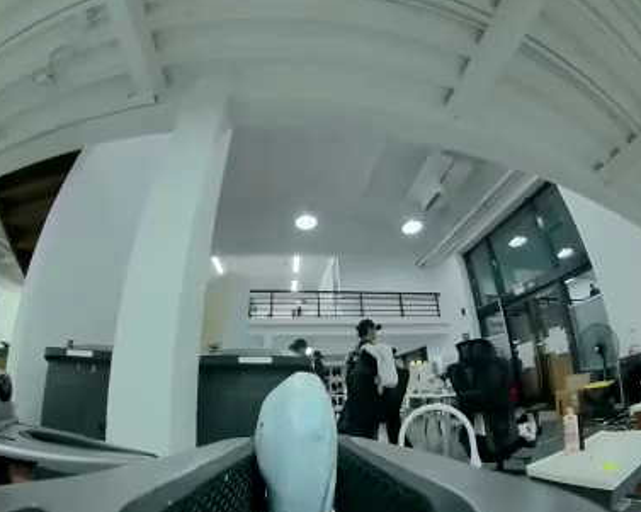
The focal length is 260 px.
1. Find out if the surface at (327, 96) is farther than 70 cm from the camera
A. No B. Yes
B
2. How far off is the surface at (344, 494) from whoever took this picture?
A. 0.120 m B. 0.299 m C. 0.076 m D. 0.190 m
C
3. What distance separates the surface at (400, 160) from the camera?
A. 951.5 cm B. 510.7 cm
B
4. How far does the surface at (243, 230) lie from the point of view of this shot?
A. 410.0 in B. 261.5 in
B
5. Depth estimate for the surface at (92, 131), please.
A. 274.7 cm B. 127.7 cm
B
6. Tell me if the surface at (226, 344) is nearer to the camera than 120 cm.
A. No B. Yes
A
